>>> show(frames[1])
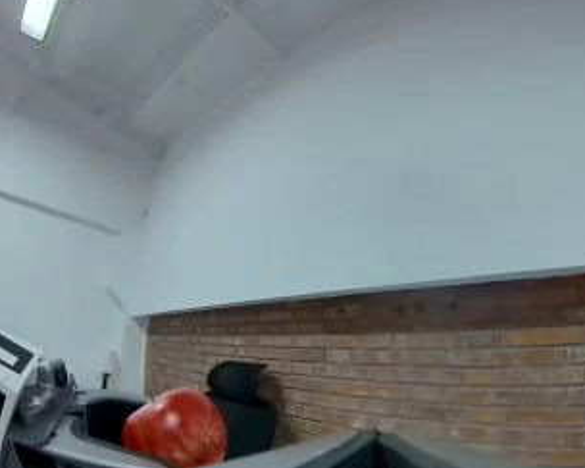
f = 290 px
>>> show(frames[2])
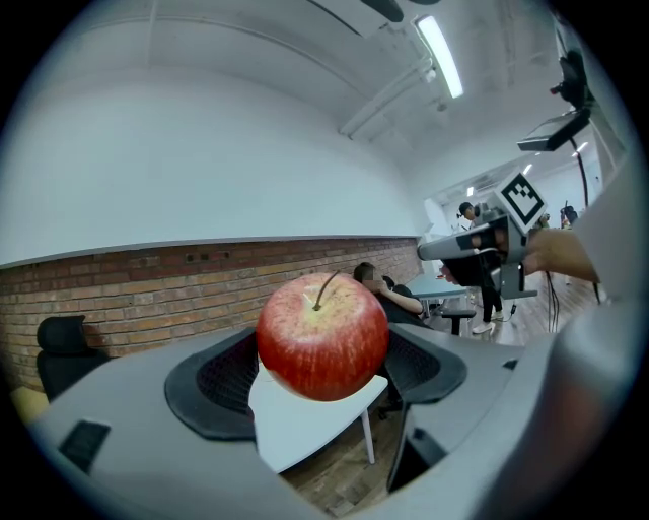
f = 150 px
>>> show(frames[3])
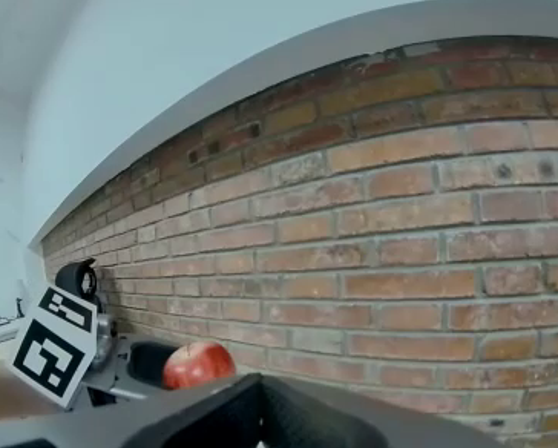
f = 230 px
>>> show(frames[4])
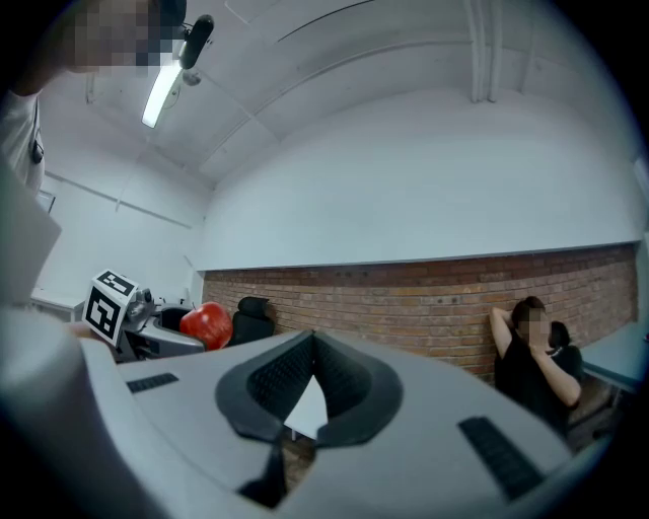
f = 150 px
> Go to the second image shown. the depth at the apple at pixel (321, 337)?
around 0.060 m
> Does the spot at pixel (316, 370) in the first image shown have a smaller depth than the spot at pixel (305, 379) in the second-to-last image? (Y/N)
N
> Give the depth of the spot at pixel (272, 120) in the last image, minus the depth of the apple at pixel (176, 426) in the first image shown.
1.154 m
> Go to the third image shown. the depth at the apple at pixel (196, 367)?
around 0.189 m
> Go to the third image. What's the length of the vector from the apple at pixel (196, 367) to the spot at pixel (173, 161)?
around 0.579 m
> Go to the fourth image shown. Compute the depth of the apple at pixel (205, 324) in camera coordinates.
around 0.171 m
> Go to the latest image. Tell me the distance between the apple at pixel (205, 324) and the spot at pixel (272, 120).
around 2.060 m
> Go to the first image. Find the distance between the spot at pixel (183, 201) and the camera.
around 2.115 m
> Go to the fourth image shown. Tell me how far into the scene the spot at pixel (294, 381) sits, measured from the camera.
around 0.080 m
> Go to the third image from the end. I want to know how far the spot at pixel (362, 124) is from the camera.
around 1.500 m
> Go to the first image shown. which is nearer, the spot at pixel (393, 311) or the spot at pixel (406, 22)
the spot at pixel (393, 311)
